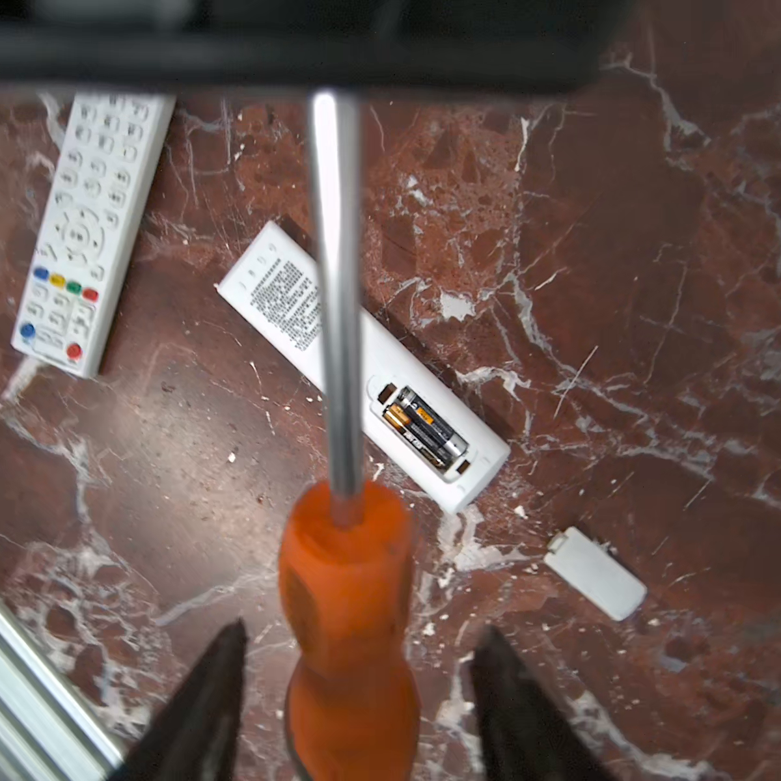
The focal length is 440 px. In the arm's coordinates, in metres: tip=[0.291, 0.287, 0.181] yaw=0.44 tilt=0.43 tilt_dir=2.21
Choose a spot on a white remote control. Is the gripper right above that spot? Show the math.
White remote control: pixel (278, 298)
Going straight down, the gripper lands at: (374, 470)
Offset right in the image ≈ -0.052 m
Offset up in the image ≈ 0.094 m
Image right, in the arm's axes = (cos(yaw), sin(yaw)) = (cos(0.44), sin(0.44)) = (0.905, 0.426)
Image up, in the arm's axes = (-sin(yaw), cos(yaw)) = (-0.426, 0.905)
Move = offset right × image right + offset up × image up = -0.052 × (0.905, 0.426) + 0.094 × (-0.426, 0.905) = (-0.087, 0.063) m
Goal = tip + move = (0.291, 0.287) + (-0.087, 0.063) = (0.204, 0.350) m
Length of the move = √((-0.087)² + 0.063²) = 0.107 m
Lined up (within 0.02 m)? 0.107 ≥ 0.02, so no
